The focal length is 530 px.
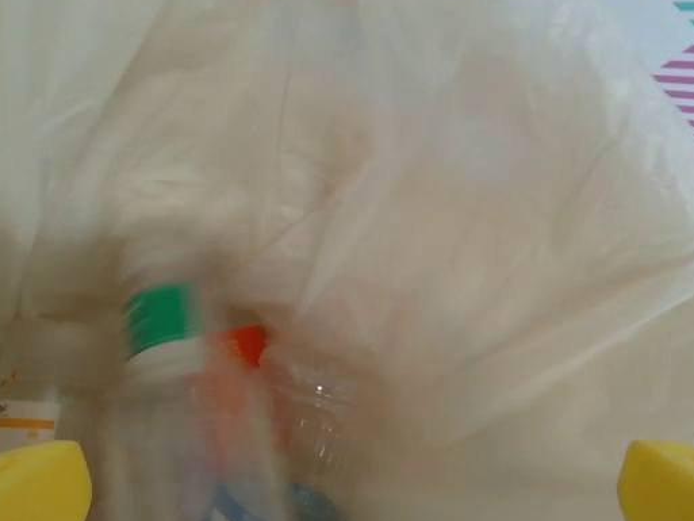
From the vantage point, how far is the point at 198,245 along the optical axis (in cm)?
26.8

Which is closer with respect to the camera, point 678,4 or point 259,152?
point 259,152

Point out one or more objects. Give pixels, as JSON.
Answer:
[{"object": "green band", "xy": [164, 317]}]

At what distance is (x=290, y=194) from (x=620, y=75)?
5.03 inches

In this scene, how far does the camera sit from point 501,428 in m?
0.203

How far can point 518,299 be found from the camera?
0.185 metres

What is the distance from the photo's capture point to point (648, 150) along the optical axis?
0.131 m

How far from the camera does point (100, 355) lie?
288 millimetres

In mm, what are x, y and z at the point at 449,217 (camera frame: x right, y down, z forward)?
(36, -15, 184)

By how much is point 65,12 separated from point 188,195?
0.107 m

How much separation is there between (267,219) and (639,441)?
17.7cm

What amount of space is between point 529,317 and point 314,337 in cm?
13.7

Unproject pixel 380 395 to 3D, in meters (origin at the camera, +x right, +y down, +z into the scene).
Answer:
(0.017, 0.070, 0.273)

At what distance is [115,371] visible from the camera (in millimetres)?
288

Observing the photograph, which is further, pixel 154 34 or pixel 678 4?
pixel 678 4

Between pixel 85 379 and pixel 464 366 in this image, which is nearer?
pixel 464 366

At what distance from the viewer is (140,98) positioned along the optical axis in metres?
0.163

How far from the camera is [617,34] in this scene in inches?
4.74
